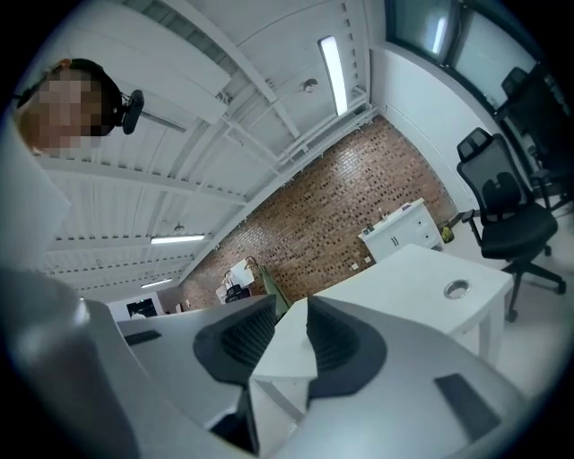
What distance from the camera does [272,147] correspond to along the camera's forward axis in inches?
85.05

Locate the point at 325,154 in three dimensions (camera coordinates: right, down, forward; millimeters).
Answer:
(642, -1404, 2275)

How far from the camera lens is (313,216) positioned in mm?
2384

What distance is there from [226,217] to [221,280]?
5.712 feet

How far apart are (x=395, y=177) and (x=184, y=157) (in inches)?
124.51

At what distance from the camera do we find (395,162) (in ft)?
5.849

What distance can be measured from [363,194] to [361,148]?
848 millimetres

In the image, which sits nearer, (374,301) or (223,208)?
(374,301)

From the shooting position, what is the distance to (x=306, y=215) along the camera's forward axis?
244.0 centimetres

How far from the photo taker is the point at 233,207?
313.8 cm

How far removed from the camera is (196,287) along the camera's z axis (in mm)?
4039

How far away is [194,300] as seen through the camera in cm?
420.7

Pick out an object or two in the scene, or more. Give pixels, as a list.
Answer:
- table (421, 270)
- small silver ring (456, 290)

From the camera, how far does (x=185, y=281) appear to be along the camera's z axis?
14.550 ft

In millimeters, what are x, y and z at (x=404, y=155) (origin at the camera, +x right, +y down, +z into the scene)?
(1930, -1266, 1703)

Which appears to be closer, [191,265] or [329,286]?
[329,286]

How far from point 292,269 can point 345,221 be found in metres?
1.311

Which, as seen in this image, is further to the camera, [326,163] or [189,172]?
[326,163]
